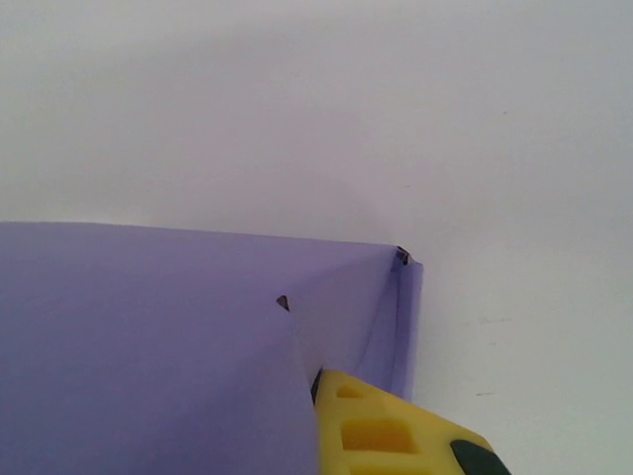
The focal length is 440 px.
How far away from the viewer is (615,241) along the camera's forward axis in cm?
20.5

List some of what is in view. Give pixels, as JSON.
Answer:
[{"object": "paper box", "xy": [117, 355]}]

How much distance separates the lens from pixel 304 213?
0.783 feet

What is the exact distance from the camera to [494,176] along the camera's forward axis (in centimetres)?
22.4

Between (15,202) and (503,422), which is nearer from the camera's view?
(503,422)

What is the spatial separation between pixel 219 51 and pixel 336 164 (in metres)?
0.11

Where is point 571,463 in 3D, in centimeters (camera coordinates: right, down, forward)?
(10.9, 9.6, 18.8)

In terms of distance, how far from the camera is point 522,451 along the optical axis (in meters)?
0.19

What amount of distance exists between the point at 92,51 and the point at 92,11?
34 millimetres

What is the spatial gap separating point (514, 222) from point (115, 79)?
10.30 inches

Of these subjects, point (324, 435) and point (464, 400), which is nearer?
point (324, 435)

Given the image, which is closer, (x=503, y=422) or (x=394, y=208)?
(x=503, y=422)

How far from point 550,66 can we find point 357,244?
14.0cm

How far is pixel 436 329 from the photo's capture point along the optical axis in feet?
0.69

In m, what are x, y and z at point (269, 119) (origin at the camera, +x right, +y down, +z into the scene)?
(-0.027, -0.069, 0.257)

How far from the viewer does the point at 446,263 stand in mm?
218

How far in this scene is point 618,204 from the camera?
8.22 inches

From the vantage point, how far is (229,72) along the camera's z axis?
271 mm
